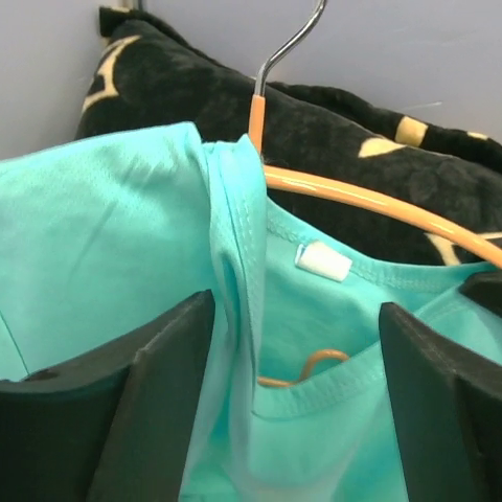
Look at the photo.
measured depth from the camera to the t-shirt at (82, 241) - 14 centimeters
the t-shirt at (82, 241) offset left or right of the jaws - 7 centimeters left
